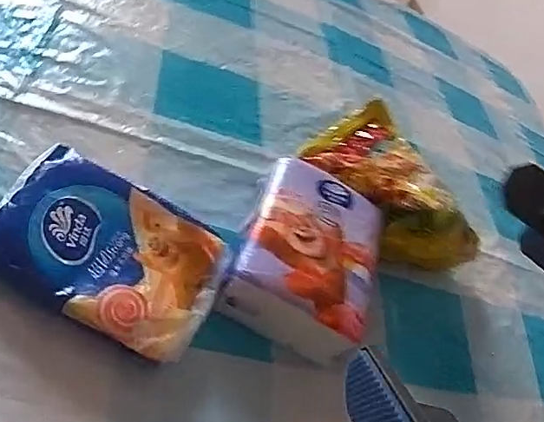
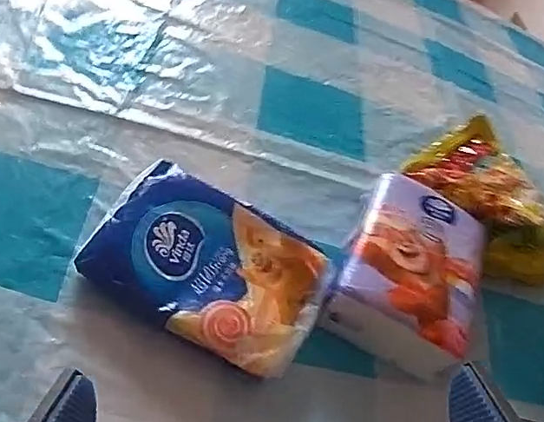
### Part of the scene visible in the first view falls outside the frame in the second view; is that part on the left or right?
right

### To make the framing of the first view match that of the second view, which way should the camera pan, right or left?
left

